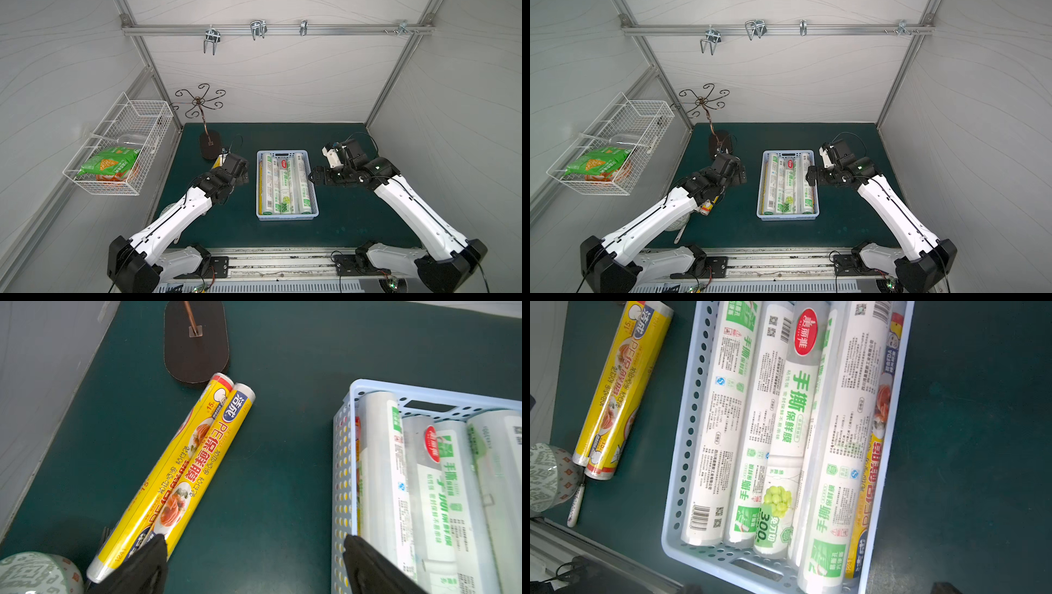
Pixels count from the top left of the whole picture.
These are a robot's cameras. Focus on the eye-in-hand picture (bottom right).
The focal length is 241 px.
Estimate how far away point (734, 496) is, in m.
0.306
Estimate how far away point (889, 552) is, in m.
0.293
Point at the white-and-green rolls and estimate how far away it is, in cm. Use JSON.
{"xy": [780, 410], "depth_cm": 28.9}
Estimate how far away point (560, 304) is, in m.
0.528
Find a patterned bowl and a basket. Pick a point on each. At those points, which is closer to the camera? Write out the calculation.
Patterned bowl: pixel (546, 476), depth ≈ 43.1 cm
Basket: pixel (758, 576), depth ≈ 26.8 cm
Depths: 26.8 < 43.1
Closer to the camera: basket
